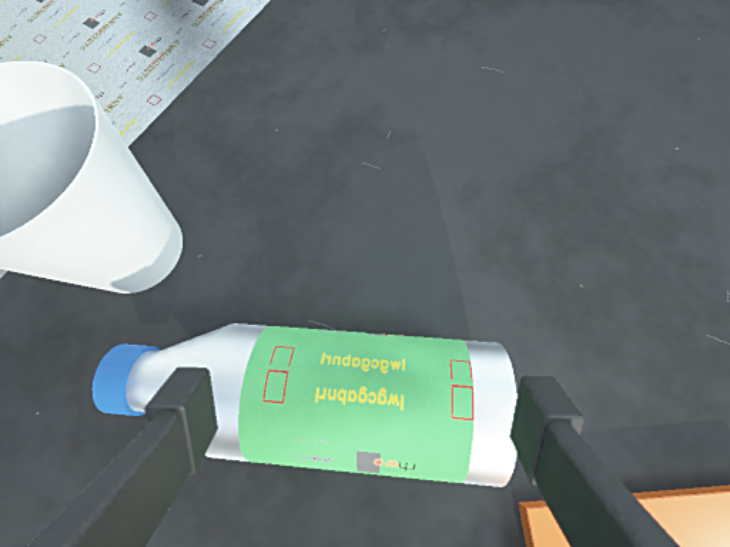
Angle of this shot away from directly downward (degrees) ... 20°
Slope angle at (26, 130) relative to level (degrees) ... 81°
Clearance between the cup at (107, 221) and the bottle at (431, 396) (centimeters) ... 3 centimetres
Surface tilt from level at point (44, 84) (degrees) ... 81°
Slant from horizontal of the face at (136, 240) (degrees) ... 81°
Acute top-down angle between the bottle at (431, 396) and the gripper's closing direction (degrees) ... 3°
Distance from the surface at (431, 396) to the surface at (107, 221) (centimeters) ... 14 centimetres
